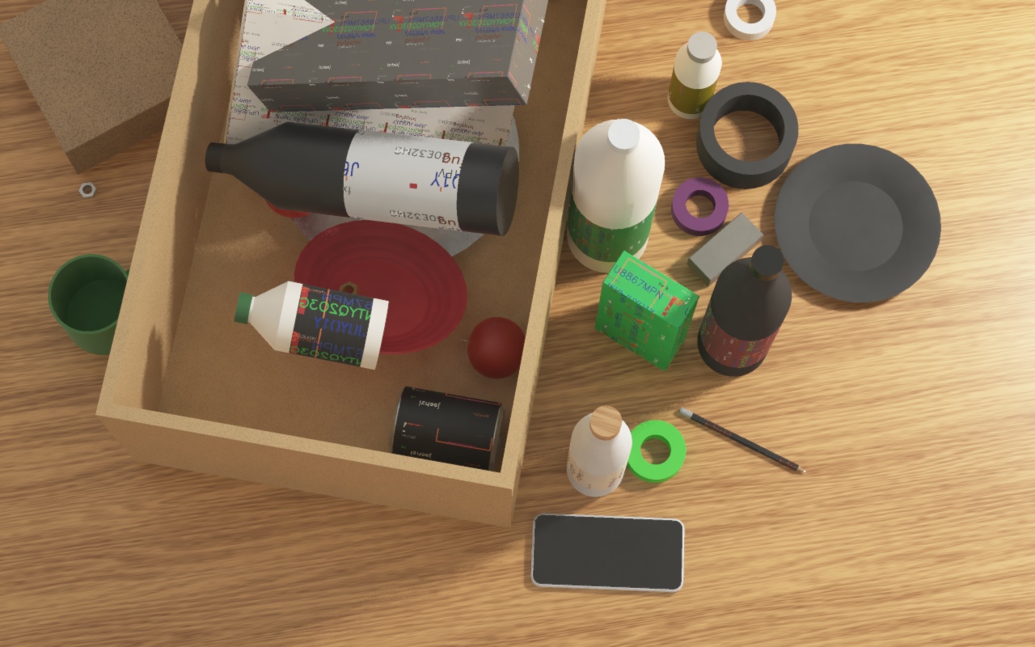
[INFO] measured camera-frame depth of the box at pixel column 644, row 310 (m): 2.08
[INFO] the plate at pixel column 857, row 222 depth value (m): 2.28
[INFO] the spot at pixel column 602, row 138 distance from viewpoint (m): 2.01
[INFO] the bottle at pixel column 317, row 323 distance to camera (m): 2.06
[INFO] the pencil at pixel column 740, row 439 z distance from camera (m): 2.21
